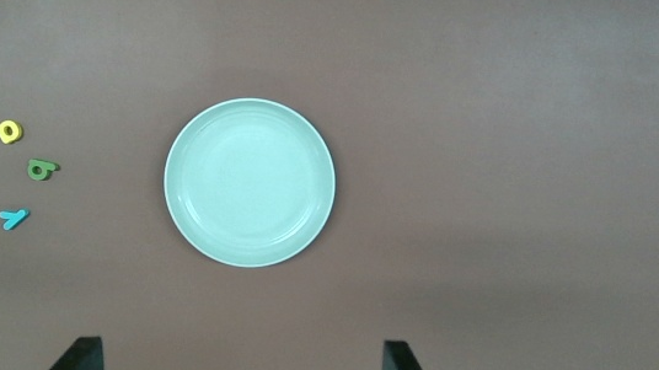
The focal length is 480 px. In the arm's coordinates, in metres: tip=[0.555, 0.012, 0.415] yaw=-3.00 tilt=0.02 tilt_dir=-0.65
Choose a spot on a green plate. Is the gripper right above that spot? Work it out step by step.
Green plate: pixel (250, 182)
Spot straight below the gripper: (271, 192)
Gap right in the image ≈ -0.025 m
Gap up in the image ≈ 0.013 m
Image right, in the arm's axes = (cos(yaw), sin(yaw)) = (cos(-3.00), sin(-3.00)) = (-0.990, -0.141)
Image up, in the arm's axes = (-sin(yaw), cos(yaw)) = (0.141, -0.990)
Move = gap right × image right + gap up × image up = -0.025 × (-0.990, -0.141) + 0.013 × (0.141, -0.990) = (0.027, -0.009) m
Goal = tip + move = (0.555, 0.012) + (0.027, -0.009) = (0.582, 0.003) m
Length of the move = √(0.027² + (-0.009)²) = 0.028 m
Lined up (within 0.02 m)? 0.028 ≥ 0.02, so no
